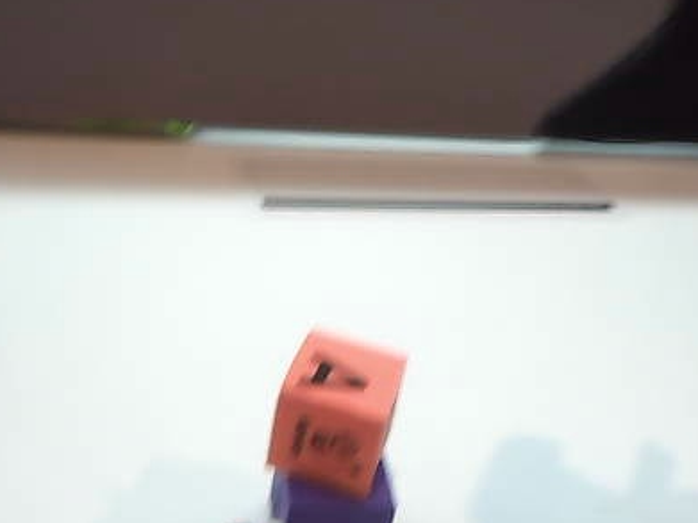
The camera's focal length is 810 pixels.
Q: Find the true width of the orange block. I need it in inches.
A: 2.0
